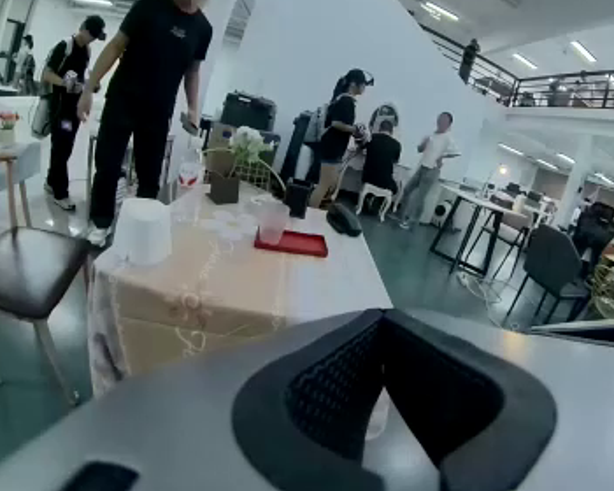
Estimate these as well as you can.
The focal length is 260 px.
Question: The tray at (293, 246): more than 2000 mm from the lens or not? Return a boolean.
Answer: false

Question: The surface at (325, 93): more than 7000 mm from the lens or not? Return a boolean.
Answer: false

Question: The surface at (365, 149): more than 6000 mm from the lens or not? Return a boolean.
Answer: false

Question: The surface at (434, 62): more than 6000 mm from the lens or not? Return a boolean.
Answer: false

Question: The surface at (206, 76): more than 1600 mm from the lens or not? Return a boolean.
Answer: true

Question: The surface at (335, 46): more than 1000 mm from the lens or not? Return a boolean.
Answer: true

